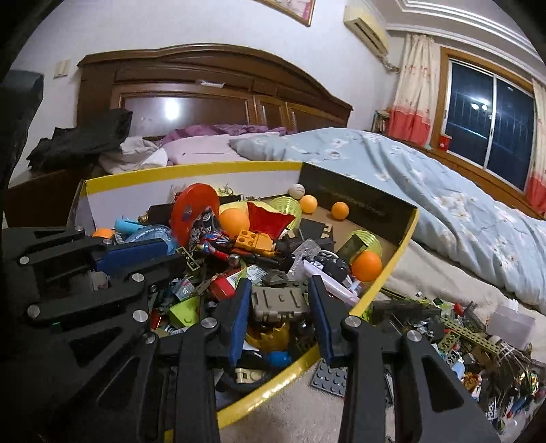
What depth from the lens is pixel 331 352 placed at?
6.6 centimetres

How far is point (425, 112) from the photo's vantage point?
64.83 inches

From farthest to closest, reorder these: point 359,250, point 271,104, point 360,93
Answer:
point 360,93
point 271,104
point 359,250

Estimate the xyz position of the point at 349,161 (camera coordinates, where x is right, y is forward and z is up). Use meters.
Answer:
(0.251, 0.678, 0.237)

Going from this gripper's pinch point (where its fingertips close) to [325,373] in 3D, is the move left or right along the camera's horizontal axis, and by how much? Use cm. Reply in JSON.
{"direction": "right", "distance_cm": 3.8}

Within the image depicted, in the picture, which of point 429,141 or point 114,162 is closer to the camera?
point 114,162

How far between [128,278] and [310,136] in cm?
89.4

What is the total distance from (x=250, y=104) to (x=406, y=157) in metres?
0.836

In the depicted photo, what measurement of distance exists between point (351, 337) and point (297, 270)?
0.093 meters

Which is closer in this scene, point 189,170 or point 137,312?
point 137,312

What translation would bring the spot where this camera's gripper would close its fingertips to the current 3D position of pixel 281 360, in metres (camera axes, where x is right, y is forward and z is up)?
(0.001, -0.041, -0.028)

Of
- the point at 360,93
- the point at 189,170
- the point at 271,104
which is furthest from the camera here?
the point at 360,93

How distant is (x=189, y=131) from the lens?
30.36 inches

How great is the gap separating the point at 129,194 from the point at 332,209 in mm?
402

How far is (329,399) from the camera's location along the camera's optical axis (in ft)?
0.396

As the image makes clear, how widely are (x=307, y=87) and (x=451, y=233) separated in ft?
4.556

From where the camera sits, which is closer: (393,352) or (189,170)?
(393,352)

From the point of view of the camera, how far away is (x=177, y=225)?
7.12 inches

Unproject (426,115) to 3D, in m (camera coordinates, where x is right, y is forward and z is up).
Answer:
(1.680, 1.661, 1.282)

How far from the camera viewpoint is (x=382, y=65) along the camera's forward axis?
181.1cm

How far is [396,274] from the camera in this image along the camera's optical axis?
0.993ft

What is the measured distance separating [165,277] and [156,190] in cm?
24.0

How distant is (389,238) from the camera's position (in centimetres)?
40.1

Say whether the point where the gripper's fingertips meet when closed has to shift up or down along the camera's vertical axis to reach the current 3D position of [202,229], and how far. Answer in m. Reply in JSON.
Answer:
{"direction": "up", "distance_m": 0.035}

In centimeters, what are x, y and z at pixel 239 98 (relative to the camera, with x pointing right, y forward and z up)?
(-20.6, 94.8, 69.0)

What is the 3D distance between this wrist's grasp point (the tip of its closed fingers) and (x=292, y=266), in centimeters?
3.6

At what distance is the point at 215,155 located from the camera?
65.2 centimetres
